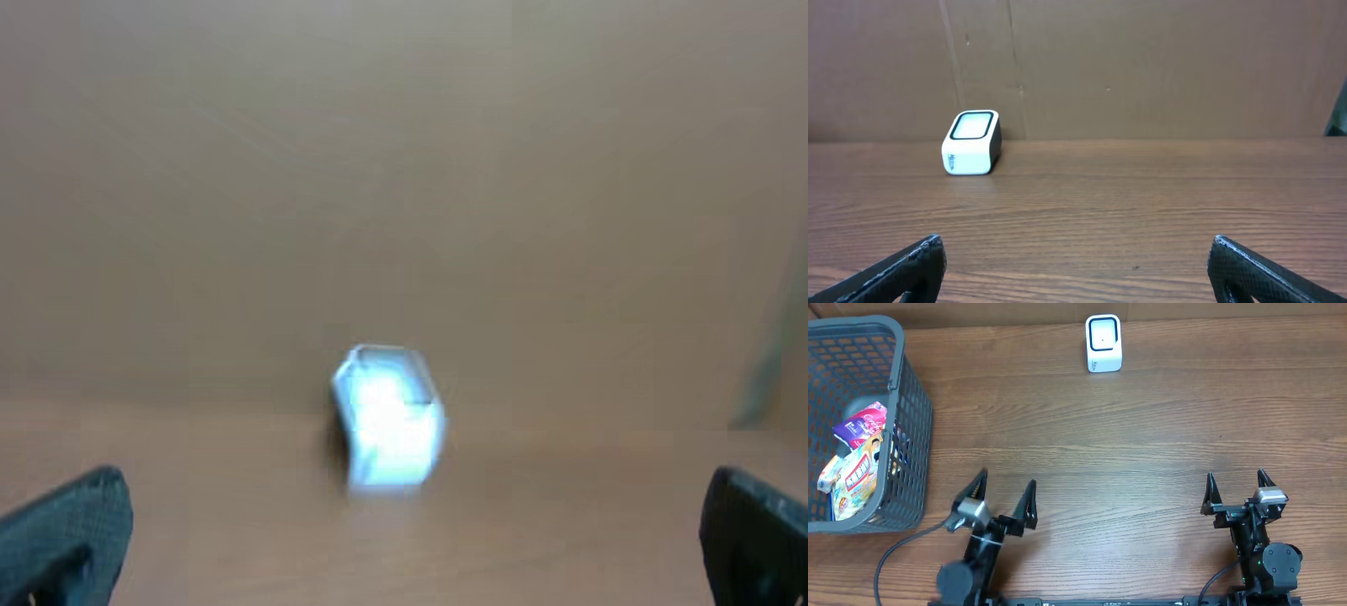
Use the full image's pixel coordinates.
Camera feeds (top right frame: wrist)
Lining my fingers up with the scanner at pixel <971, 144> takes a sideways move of 191 millimetres left.
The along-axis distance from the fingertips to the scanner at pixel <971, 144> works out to 383 millimetres.
